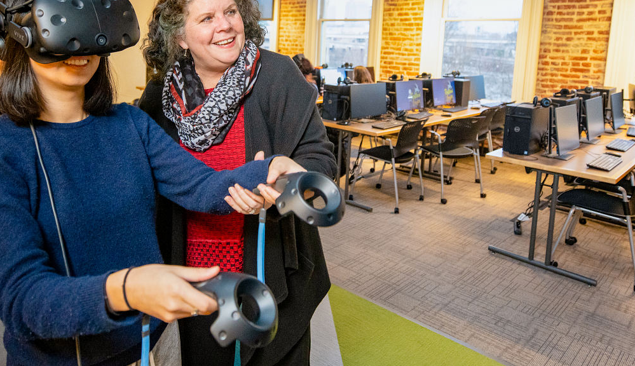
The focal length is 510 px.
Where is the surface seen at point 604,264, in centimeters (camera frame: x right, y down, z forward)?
(209, 59, 372)

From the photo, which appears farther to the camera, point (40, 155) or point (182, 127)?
point (182, 127)

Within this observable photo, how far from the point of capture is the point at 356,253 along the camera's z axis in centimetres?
377

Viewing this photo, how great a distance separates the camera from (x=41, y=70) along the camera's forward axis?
0.82 meters

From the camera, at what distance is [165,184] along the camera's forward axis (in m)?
1.02

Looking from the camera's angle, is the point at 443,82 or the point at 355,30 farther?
the point at 355,30

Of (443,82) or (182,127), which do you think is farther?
(443,82)

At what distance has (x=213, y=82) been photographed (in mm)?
1351

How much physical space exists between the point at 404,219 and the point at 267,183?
3726 millimetres

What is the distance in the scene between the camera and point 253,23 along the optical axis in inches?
54.3

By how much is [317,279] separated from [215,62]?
647 mm

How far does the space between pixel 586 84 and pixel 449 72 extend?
6.55ft

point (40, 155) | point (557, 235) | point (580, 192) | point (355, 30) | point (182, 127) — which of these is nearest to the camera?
point (40, 155)

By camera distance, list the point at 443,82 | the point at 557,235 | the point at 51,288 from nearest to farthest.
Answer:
1. the point at 51,288
2. the point at 557,235
3. the point at 443,82

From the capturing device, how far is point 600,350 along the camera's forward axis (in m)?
2.66

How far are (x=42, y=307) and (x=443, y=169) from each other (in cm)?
601

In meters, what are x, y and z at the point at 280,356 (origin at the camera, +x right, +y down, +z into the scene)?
(-0.10, 0.45, 1.34)

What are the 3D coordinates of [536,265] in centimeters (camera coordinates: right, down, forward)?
(157, 59, 364)

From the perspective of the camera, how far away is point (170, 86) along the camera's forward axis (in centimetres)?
133

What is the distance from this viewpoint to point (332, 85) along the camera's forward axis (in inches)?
198

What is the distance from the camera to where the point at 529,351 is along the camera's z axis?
2.63 m

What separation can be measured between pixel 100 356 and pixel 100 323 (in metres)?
0.23

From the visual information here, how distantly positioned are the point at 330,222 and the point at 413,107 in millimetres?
5312
